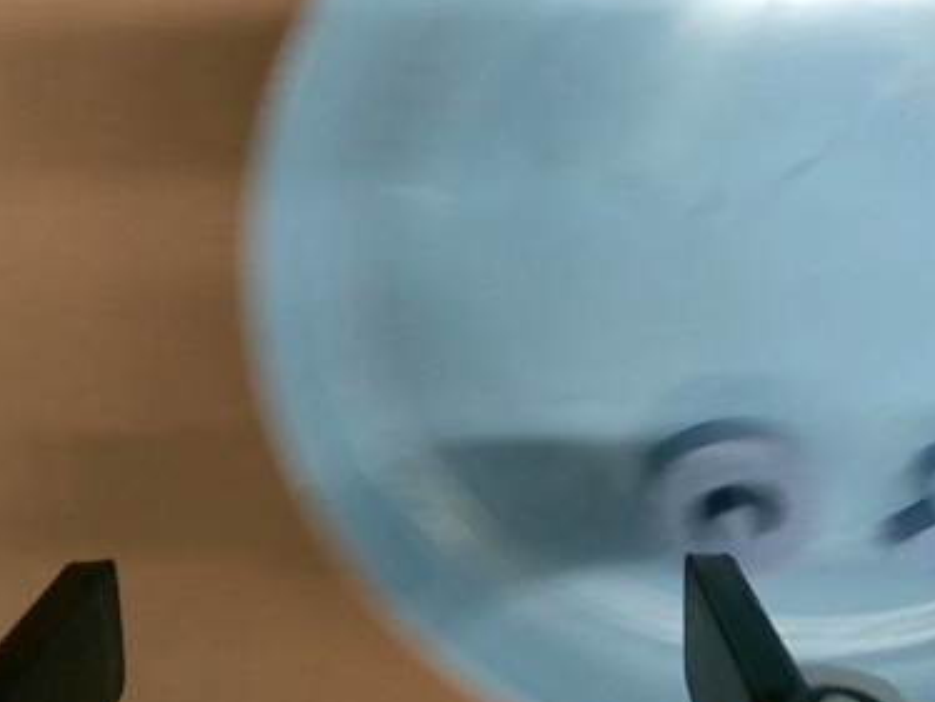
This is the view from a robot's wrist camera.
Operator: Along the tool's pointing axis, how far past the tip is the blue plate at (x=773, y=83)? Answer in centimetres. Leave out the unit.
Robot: 1.2
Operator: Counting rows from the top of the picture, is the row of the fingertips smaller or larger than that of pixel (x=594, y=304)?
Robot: larger
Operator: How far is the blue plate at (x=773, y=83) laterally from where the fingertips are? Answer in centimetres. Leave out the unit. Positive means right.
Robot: 6.4
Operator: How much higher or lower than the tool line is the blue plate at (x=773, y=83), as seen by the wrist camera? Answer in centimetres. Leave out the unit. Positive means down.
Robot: -8.3
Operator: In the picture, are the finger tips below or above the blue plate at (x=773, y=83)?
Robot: below
